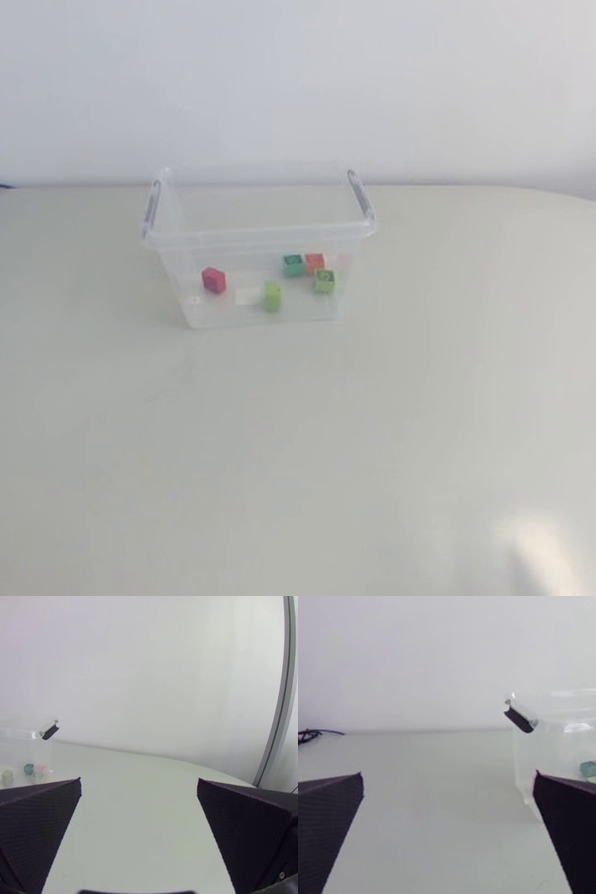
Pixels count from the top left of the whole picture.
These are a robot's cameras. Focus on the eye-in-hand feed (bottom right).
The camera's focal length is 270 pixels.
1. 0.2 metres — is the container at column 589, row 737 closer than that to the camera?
nope
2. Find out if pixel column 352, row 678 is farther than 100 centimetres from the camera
nope
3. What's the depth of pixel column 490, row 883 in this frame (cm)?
That's 30.8 centimetres.
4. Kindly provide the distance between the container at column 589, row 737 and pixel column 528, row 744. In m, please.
roughly 0.098 metres
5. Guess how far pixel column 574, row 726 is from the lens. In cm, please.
Maybe 32.1 centimetres.
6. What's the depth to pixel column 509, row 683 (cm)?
77.0 centimetres from the camera.
